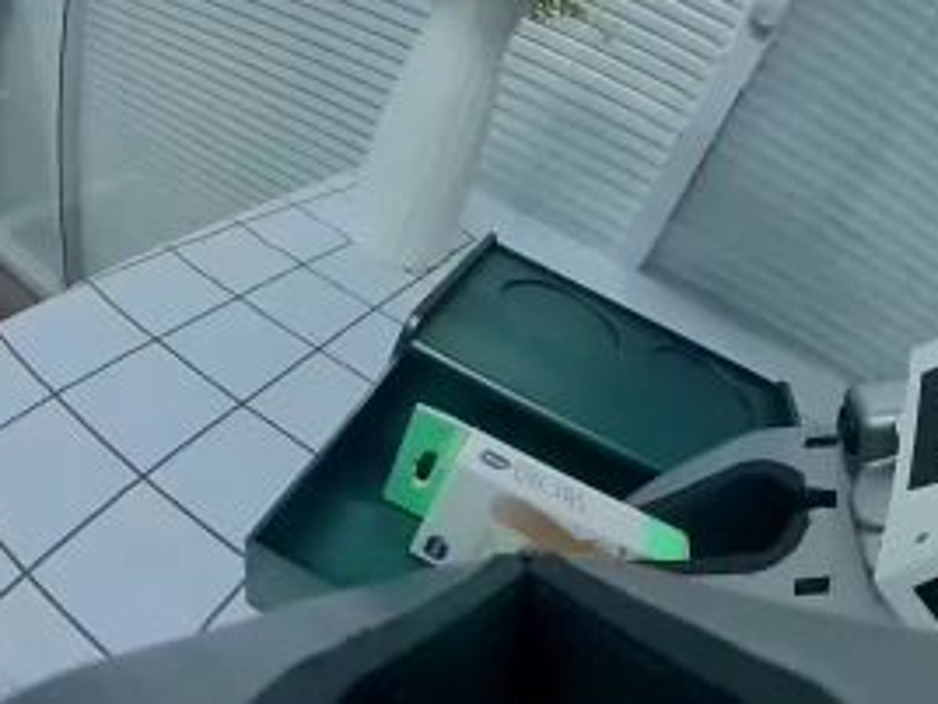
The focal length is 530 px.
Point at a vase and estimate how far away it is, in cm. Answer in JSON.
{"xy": [425, 152], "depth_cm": 39.2}
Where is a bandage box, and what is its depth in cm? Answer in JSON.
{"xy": [481, 495], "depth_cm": 19.7}
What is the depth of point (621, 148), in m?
0.620
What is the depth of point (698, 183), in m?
0.612
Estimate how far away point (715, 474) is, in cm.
21.1
